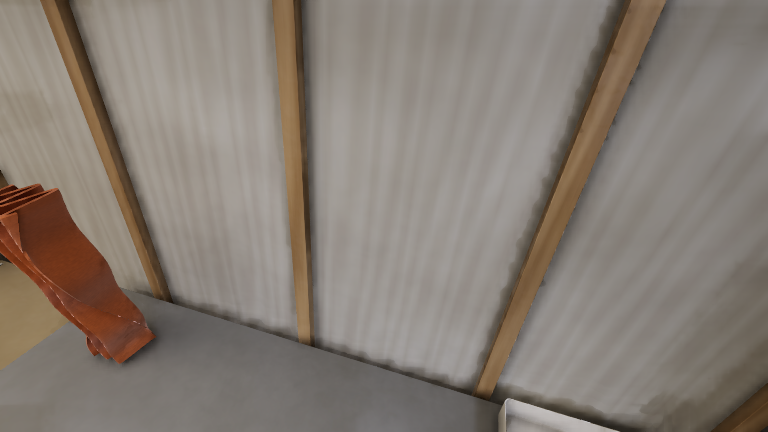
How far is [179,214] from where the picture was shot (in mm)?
1001

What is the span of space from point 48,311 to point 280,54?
4.221ft

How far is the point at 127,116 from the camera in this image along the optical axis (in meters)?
0.869

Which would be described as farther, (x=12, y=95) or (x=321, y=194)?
(x=12, y=95)

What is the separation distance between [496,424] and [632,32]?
944mm

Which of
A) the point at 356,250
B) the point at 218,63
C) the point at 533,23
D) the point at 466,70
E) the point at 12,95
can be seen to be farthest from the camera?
the point at 12,95

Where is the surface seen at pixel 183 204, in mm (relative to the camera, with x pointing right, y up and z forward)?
(-583, 33, 975)

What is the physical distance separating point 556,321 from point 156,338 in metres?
1.169

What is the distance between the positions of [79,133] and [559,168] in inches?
48.93

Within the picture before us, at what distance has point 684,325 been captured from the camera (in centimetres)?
73.2

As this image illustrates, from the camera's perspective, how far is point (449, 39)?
0.586m

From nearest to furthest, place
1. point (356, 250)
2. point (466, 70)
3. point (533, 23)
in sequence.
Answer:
point (533, 23)
point (466, 70)
point (356, 250)

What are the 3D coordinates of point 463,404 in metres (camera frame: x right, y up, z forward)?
(0.227, -0.538, 0.958)

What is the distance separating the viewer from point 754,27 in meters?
0.476

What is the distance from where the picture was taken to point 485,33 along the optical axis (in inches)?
22.32

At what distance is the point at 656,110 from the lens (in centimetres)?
55.5

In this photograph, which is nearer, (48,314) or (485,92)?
(485,92)

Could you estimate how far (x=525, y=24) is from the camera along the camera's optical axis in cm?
54.6

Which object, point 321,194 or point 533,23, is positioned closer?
point 533,23

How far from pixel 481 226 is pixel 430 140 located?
0.738 feet

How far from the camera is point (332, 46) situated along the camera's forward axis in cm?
64.5

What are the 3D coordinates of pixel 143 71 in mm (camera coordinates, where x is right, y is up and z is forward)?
(-566, 340, 788)

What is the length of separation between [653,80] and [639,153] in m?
0.122
